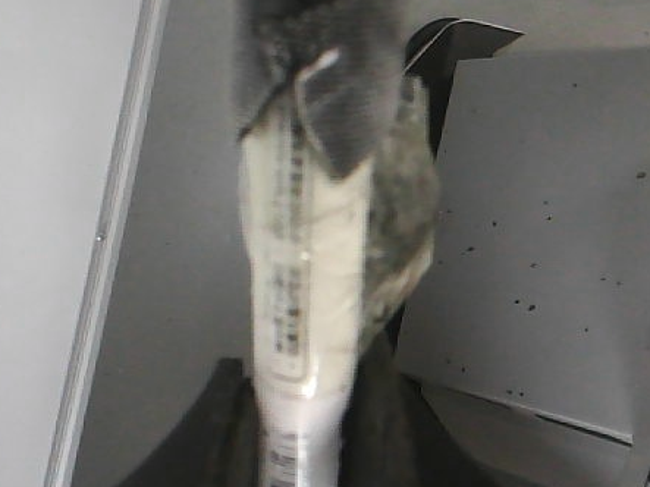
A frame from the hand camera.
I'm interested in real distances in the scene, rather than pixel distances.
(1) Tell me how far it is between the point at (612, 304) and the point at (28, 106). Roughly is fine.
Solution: ~45 centimeters
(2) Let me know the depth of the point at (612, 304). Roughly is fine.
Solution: ~57 centimeters
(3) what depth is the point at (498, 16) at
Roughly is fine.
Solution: ~107 centimeters
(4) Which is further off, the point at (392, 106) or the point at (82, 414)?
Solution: the point at (82, 414)
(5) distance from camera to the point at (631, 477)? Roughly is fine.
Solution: ~48 centimeters
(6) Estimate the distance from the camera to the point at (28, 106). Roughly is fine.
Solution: ~29 centimeters
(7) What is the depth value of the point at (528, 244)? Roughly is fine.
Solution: ~68 centimeters
